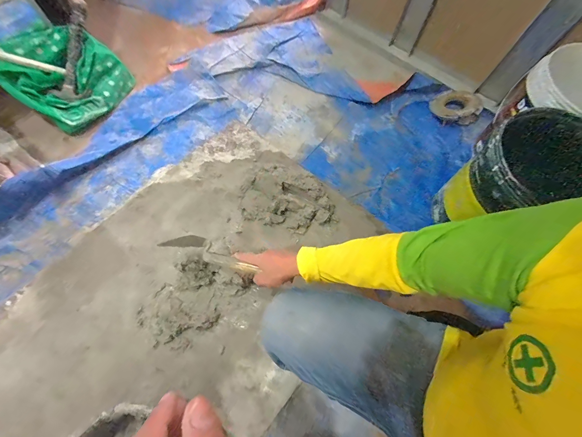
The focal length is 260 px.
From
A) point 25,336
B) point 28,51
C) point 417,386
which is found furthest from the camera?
point 28,51

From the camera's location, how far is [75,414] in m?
0.63

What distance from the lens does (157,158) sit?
2.983 ft

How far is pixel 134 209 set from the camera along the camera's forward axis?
81.9 cm

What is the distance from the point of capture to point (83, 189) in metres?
0.87

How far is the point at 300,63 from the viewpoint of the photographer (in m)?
1.09

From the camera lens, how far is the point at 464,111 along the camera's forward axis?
102.1 cm

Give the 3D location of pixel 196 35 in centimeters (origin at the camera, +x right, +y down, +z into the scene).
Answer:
(-43.7, -84.3, 120.6)

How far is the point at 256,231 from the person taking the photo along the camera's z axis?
0.81 metres

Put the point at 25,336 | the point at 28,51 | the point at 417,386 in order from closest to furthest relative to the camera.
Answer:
the point at 417,386, the point at 25,336, the point at 28,51

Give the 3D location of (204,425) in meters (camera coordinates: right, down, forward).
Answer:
(-0.059, 0.141, 0.179)

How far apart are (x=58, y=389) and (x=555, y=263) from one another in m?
0.99

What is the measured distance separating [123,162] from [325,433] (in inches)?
39.81

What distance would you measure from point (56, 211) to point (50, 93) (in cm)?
41.9

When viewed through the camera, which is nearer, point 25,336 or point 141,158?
point 25,336

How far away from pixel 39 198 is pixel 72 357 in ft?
1.63

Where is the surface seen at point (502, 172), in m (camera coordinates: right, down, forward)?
(0.455, -0.099, 0.562)

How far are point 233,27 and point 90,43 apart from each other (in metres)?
0.59

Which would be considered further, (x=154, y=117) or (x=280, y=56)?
(x=280, y=56)

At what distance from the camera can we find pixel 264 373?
2.192 feet

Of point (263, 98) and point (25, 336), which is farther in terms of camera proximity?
point (263, 98)

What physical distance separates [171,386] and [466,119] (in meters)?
1.25

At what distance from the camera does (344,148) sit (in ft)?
3.15
